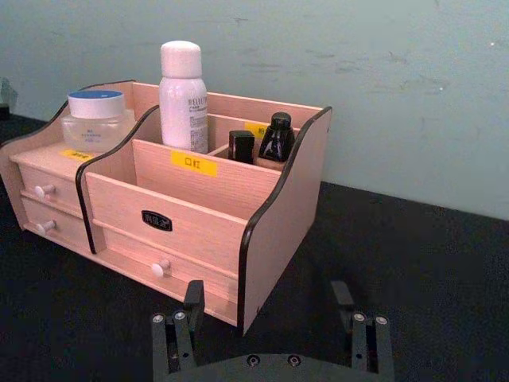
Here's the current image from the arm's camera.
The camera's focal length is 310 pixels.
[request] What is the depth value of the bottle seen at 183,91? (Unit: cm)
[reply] 27.3 cm
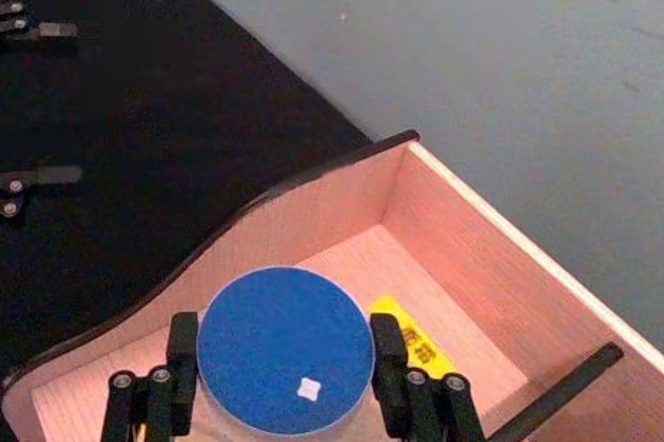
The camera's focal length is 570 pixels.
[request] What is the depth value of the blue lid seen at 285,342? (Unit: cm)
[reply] 15.1 cm
